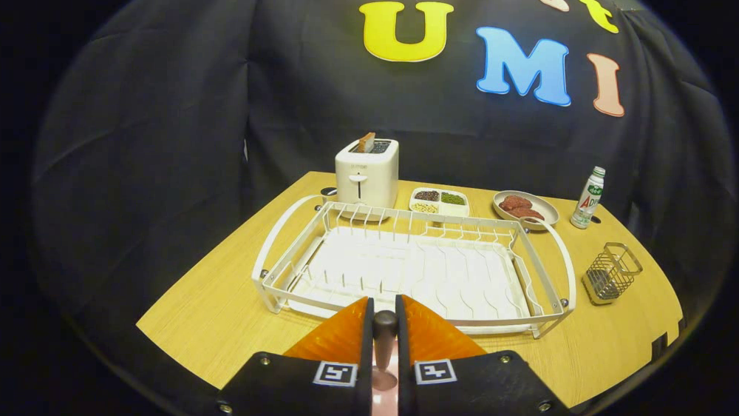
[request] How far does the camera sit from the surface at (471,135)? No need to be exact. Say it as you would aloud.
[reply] seventy-four centimetres
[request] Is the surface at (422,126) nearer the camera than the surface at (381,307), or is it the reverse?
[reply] the surface at (381,307)
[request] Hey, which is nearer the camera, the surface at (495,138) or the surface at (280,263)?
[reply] the surface at (280,263)
